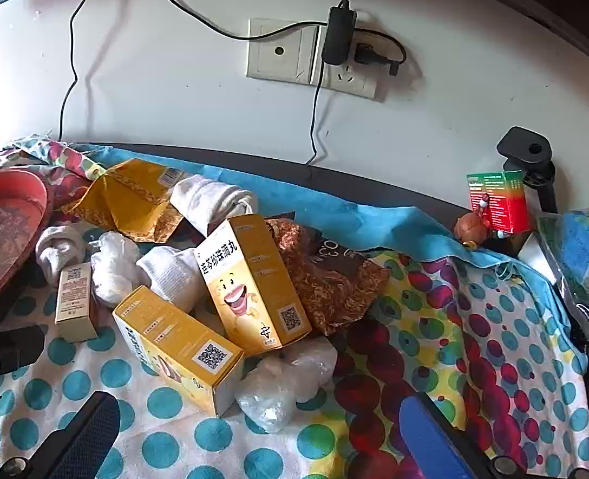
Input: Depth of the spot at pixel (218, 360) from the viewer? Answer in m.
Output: Approximately 0.170 m
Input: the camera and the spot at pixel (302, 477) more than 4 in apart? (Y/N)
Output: Y
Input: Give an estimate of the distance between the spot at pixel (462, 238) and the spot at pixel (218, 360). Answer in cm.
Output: Approximately 32.4 cm
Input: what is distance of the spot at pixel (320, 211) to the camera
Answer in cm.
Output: Approximately 38.2 cm
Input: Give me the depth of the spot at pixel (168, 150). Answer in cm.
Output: Approximately 47.2 cm
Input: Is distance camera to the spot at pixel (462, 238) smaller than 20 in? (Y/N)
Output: Y
